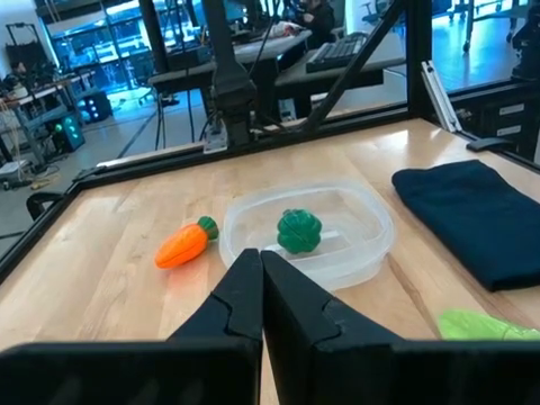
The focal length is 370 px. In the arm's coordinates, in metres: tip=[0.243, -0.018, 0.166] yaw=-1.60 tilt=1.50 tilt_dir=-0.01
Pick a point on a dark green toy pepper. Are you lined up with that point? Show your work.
Dark green toy pepper: pixel (298, 225)
Where the gripper would land if lowered straight down: below the image
Offset right in the image ≈ 0.035 m
Offset up in the image ≈ 0.259 m
Image right, in the arm's axes = (cos(yaw), sin(yaw)) = (cos(-1.60), sin(-1.60)) = (-0.029, -1.000)
Image up, in the arm's axes = (-sin(yaw), cos(yaw)) = (1.000, -0.029)
Move = offset right · image right + offset up · image up = 0.035 · (-0.029, -1.000) + 0.259 · (1.000, -0.029) = (0.258, -0.043) m
Goal = tip + move = (0.243, -0.018) + (0.258, -0.043) = (0.501, -0.061) m
Length of the move = √(0.258² + (-0.043)²) = 0.262 m
Lined up (within 0.02 m)? 0.262 ≥ 0.02, so no
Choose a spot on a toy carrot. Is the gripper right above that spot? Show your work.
Toy carrot: pixel (186, 243)
Where the gripper would land if lowered straight down: below the image
Offset right in the image ≈ -0.099 m
Offset up in the image ≈ 0.294 m
Image right, in the arm's axes = (cos(yaw), sin(yaw)) = (cos(-1.60), sin(-1.60)) = (-0.029, -1.000)
Image up, in the arm's axes = (-sin(yaw), cos(yaw)) = (1.000, -0.029)
Move = offset right · image right + offset up · image up = -0.099 · (-0.029, -1.000) + 0.294 · (1.000, -0.029) = (0.297, 0.090) m
Goal = tip + move = (0.243, -0.018) + (0.297, 0.090) = (0.540, 0.072) m
Length of the move = √(0.297² + 0.090²) = 0.310 m
Lined up (within 0.02 m)? 0.310 ≥ 0.02, so no
